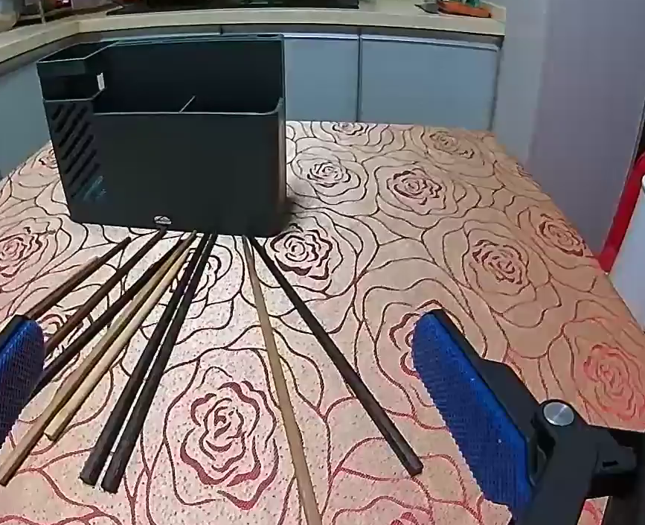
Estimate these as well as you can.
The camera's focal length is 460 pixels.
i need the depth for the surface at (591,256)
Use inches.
I'd say 15.5 in.
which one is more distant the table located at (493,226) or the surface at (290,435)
The table located at (493,226) sits farther back.
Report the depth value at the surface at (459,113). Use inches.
Around 46.4 in.
